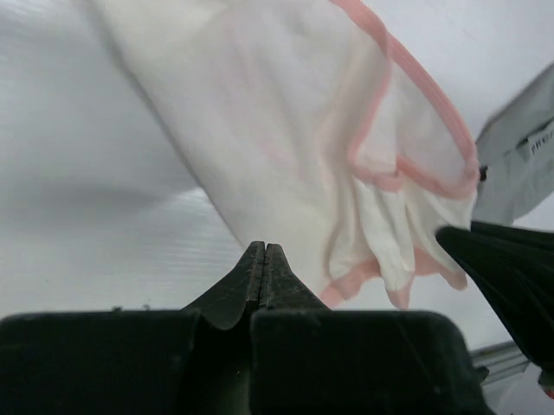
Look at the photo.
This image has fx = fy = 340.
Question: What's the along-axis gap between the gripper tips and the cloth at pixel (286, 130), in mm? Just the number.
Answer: 67

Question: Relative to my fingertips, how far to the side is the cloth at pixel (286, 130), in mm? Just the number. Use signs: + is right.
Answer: 10

